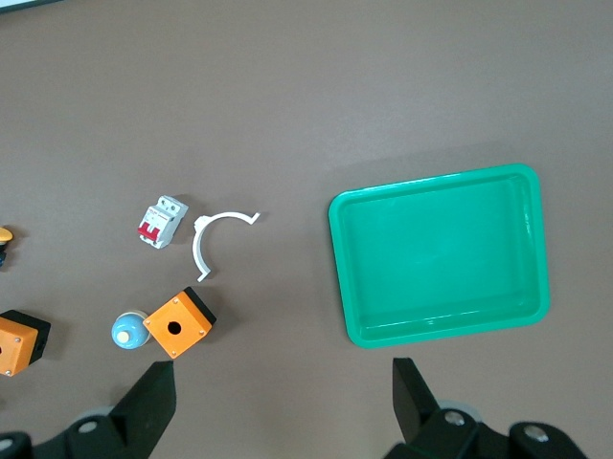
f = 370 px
> Which side edge, left or right, could the white clip reach only after the longer sideways trip?
Right
> Does the white clip lie within pixel columns 0 to width / 2?
Yes
> Suppose a sheet of paper hides the photo's right half. Would most of the green tray near (442, 258) be hidden?
Yes
> Hit the green tray near (442, 258) from its right side, as seen in the image: would it move toward the picture's middle?
Yes
